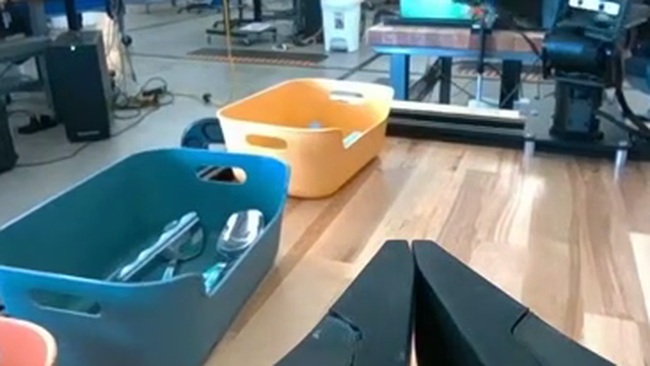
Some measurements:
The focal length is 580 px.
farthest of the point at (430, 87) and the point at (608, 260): The point at (430, 87).
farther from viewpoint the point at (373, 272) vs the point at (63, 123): The point at (63, 123).
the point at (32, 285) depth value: 0.33 m.
